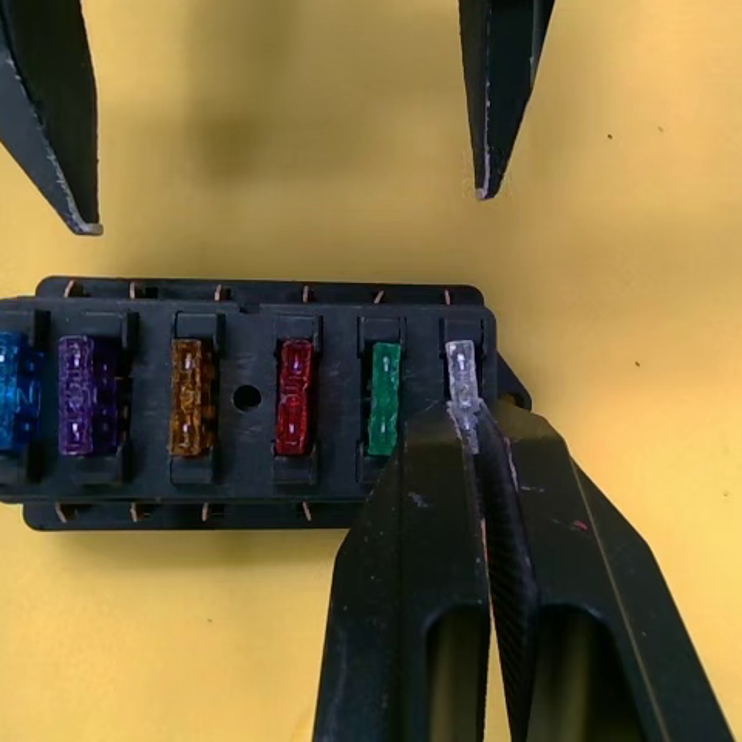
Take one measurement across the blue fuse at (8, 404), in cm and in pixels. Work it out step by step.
True size ≈ 2.1 cm
Endpoints: (4, 452), (14, 333)
Size in pixels = √((14 - 4)² + (452 - 333)²) = 119 px
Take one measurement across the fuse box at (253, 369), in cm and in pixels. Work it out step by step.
True size ≈ 5.2 cm
Endpoints: (253, 282), (253, 527)
Size in pixels = 527 - 282 = 245 px
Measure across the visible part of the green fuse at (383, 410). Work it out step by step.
True size ≈ 2.1 cm
Endpoints: (381, 455), (387, 343)
Size in pixels = √((387 - 381)² + (455 - 343)²) = 112 px
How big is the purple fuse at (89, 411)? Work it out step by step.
True size ≈ 2.1 cm
Endpoints: (89, 337), (89, 455)
Size in pixels = 455 - 337 = 118 px
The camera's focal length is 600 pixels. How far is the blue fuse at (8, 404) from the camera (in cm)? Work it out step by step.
Distance from the camera = focal length · true size / size in pixels = 600 · 2.1 / 119 = 10.6 cm
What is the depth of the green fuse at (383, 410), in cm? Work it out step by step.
Distance from the camera = focal length · true size / size in pixels = 600 · 2.1 / 112 = 11.2 cm
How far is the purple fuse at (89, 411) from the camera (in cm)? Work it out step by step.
Distance from the camera = focal length · true size / size in pixels = 600 · 2.1 / 118 = 10.7 cm
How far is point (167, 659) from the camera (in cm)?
12.2
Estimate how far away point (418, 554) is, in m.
0.06
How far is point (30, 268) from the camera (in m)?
0.14
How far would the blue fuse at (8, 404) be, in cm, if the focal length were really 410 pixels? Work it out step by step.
Distance from the camera = focal length · true size / size in pixels = 410 · 2.1 / 119 = 7.2 cm
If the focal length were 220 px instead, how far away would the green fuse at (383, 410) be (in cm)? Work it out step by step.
Distance from the camera = focal length · true size / size in pixels = 220 · 2.1 / 112 = 4.1 cm
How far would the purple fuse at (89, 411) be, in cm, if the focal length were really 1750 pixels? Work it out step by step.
Distance from the camera = focal length · true size / size in pixels = 1750 · 2.1 / 118 = 31.1 cm
